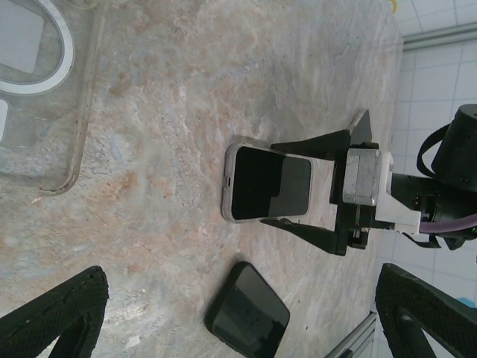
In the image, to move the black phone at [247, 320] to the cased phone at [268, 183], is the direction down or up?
up
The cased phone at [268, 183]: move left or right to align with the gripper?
left
